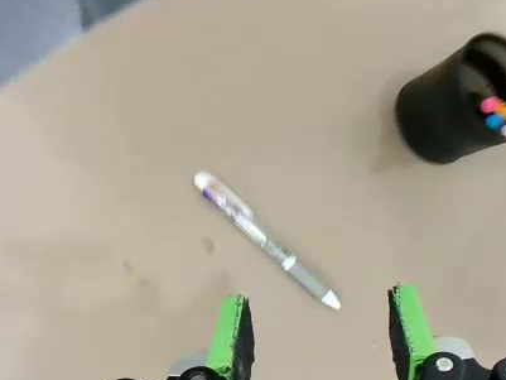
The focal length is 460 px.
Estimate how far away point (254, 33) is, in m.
0.350
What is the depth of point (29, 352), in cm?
27.1
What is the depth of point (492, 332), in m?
0.380
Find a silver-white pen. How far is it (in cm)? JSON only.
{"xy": [265, 240], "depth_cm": 32.3}
